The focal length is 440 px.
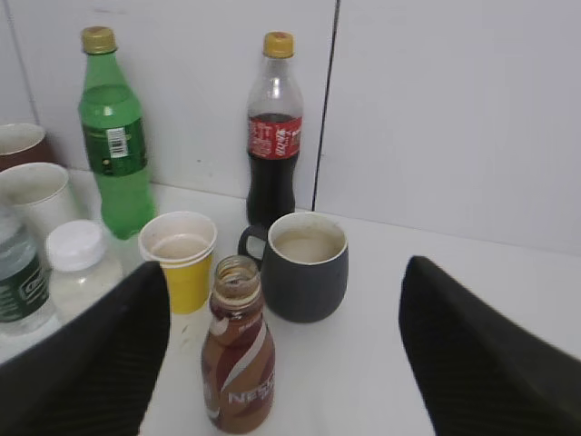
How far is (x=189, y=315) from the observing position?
44.6cm

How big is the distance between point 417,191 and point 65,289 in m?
0.391

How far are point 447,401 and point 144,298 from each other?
0.068 meters

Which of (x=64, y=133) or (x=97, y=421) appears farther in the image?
(x=64, y=133)

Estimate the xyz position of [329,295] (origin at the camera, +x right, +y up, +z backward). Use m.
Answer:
(0.035, -0.090, -0.426)

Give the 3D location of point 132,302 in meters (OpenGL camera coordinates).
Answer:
(-0.034, -0.021, -0.094)

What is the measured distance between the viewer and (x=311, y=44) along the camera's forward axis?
1.523 ft

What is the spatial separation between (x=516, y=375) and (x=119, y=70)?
456 millimetres

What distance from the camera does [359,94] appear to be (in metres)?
0.487

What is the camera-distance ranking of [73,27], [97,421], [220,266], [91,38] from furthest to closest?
1. [73,27]
2. [91,38]
3. [220,266]
4. [97,421]

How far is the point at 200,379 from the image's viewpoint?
1.284 ft

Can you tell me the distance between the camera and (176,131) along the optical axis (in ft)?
1.867

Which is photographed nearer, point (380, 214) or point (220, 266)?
point (220, 266)

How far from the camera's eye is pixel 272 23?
0.461m

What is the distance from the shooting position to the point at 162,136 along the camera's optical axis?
22.79 inches

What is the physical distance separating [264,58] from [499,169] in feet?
0.947

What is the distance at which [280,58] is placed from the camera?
1.462 ft

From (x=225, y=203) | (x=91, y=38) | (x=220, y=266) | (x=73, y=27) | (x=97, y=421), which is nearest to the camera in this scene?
(x=97, y=421)

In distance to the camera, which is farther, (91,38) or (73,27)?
(73,27)

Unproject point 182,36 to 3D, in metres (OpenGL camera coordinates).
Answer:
(-0.120, 0.180, -0.491)

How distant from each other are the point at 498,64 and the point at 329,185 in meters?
0.231

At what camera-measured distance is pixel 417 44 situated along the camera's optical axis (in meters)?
0.444

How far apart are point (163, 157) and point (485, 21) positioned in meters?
0.411
